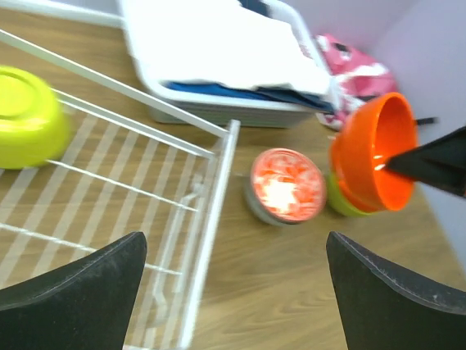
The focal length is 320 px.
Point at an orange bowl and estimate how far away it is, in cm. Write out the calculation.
Pixel: (377, 188)
Edges: (373, 100), (373, 208)
Span in the image = 208 - 100 = 108 px
True span: about 9.9 cm
Depth = focal length * true span / span in the image = 320 * 9.9 / 108 = 29.3 cm
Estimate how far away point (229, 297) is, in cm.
42.4
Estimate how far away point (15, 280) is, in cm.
32.7
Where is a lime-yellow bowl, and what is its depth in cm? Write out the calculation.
Pixel: (28, 129)
Edges: (28, 72), (28, 165)
Span in the image = 165 - 72 = 93 px
True span: about 9.7 cm
Depth = focal length * true span / span in the image = 320 * 9.7 / 93 = 33.4 cm
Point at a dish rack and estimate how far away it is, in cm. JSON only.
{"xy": [46, 212], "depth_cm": 36.8}
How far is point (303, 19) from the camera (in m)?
0.700
